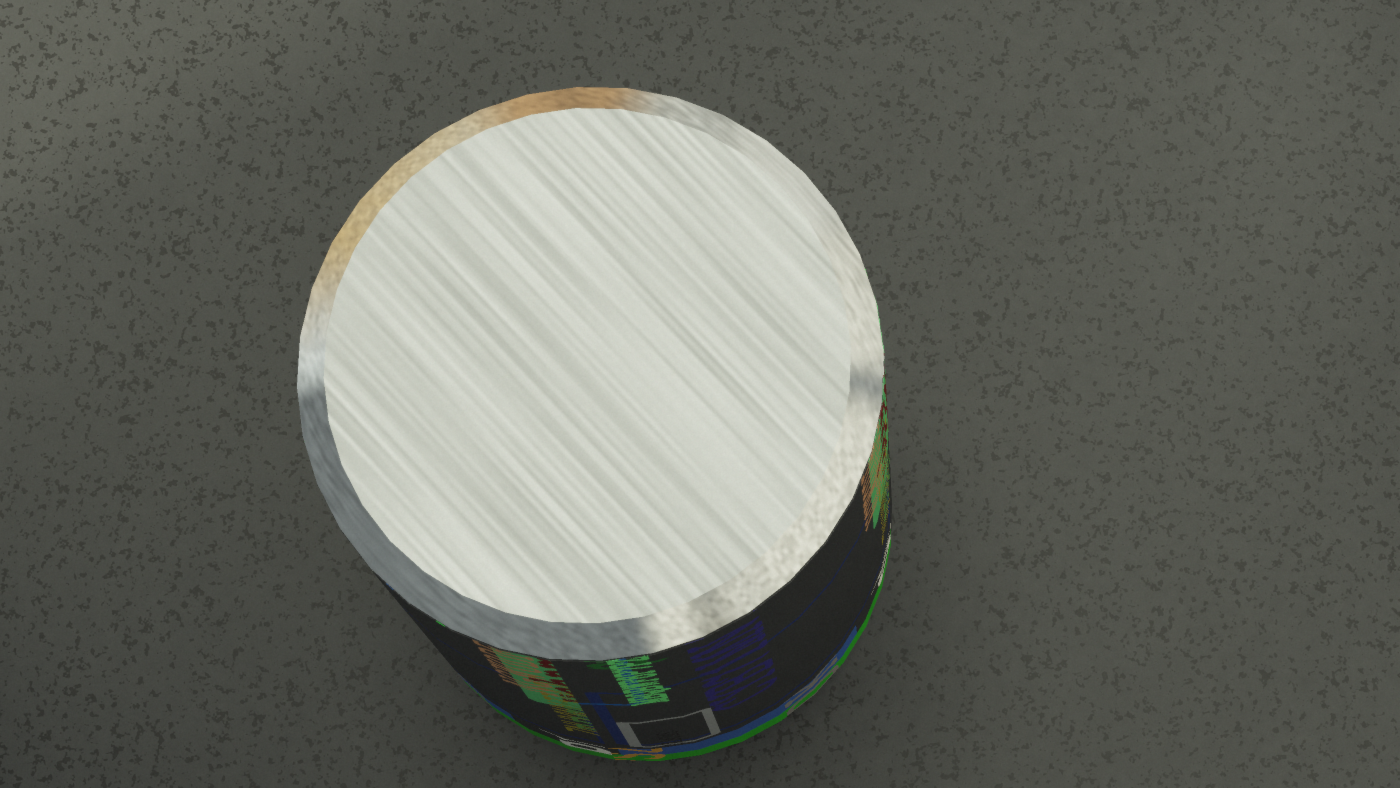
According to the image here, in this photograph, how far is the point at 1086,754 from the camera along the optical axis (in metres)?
0.57

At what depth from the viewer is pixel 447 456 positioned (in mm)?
471

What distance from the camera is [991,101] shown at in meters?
0.59

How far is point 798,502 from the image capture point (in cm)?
46.7

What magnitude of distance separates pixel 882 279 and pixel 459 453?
0.13m

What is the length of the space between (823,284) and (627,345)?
2.6 cm

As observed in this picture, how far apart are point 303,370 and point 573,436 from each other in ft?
0.12

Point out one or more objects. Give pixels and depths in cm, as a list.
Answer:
- can [607,417]: 47.1 cm

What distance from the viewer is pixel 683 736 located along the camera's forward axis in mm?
545

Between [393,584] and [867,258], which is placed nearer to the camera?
[393,584]

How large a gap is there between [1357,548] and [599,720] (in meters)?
0.12

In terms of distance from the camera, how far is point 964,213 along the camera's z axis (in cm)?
58.8

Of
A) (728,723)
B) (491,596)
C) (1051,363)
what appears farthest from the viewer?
(1051,363)

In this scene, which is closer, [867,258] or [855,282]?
[855,282]

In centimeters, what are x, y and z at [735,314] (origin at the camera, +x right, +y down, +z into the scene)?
(0.4, -1.0, 47.3)

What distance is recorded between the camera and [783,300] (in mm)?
473

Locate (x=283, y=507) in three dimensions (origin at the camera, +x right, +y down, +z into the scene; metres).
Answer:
(-0.064, 0.017, 0.584)

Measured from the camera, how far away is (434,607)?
0.47 meters
